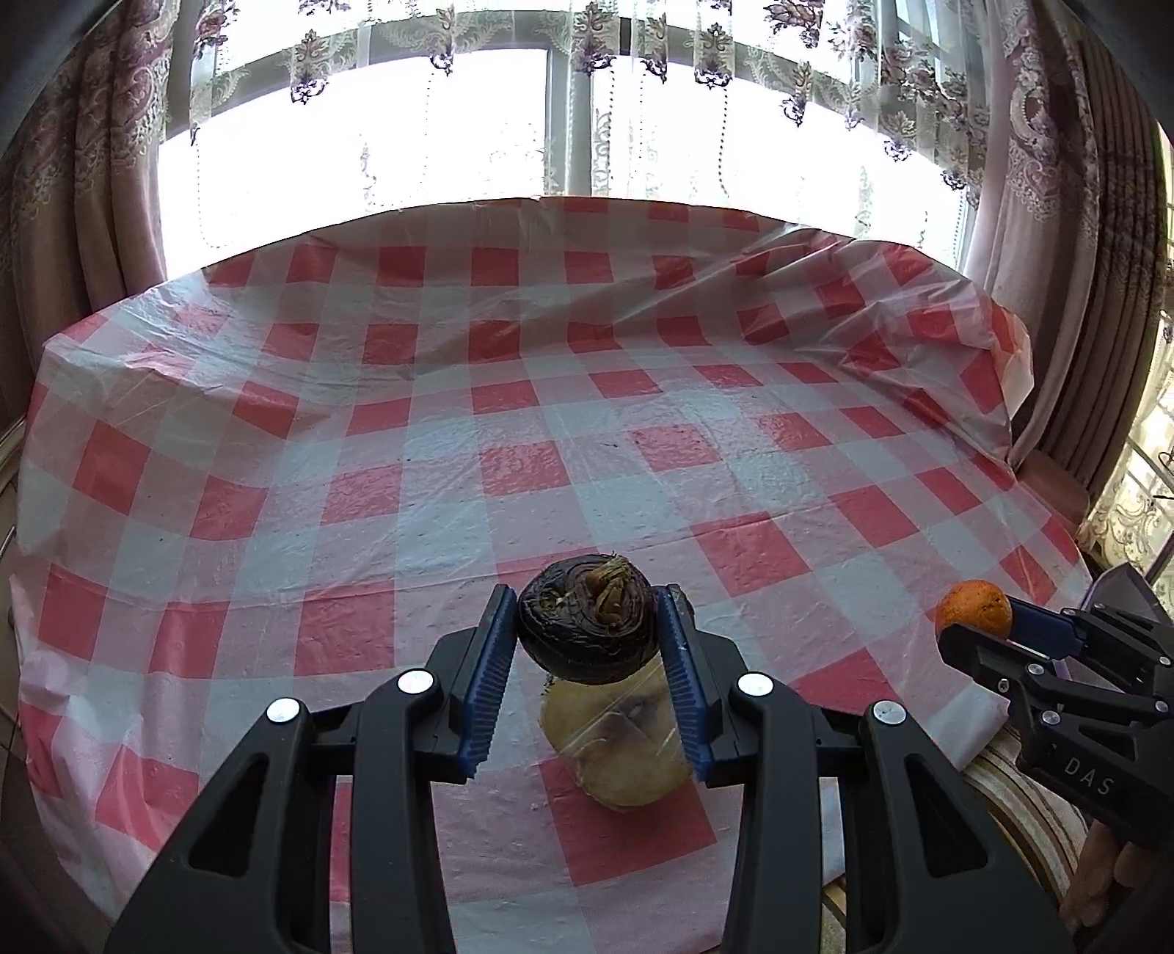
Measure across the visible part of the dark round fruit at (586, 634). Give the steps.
Actual span ~ 3.6 cm
Endpoints: (580, 555), (591, 684)
Span in the image = sqrt((591 - 580)**2 + (684 - 555)**2) = 129 px
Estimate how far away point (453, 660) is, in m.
0.085
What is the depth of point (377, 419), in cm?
35.7
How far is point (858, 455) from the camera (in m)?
0.331
